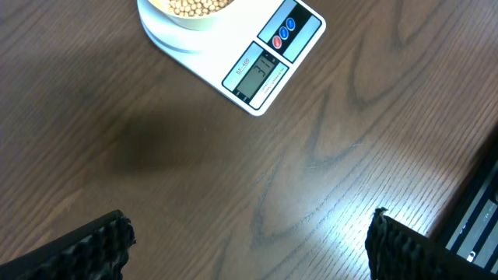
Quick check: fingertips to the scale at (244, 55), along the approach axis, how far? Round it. 25 cm
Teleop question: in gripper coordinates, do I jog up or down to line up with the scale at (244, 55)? up
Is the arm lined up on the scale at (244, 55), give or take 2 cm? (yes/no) no
